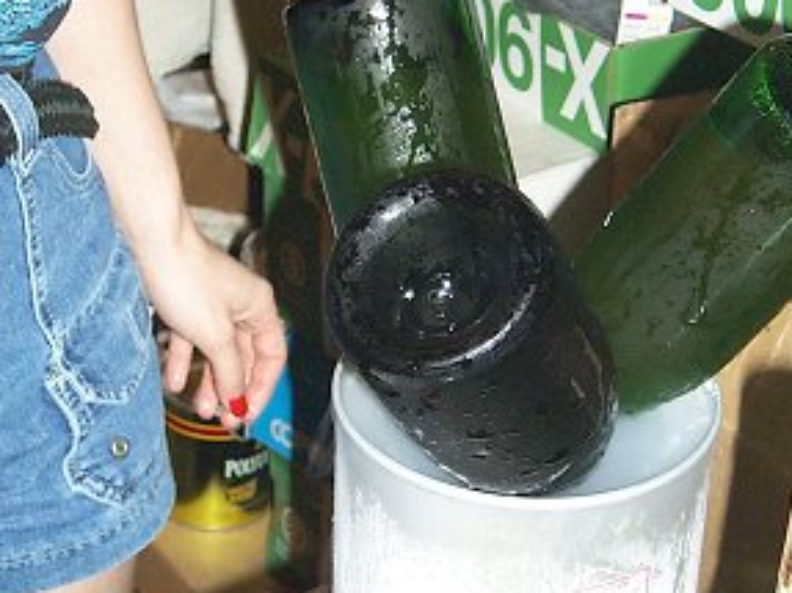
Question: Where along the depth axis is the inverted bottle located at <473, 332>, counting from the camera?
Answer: 127.3cm

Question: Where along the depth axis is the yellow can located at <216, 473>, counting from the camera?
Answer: 238.4cm

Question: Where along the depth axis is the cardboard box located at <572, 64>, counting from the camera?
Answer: 183.4cm

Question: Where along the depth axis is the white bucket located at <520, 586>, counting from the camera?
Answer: 136.8cm

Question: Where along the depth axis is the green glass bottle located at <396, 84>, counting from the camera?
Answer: 142.3cm

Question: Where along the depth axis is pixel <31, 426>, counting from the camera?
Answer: 158.1cm

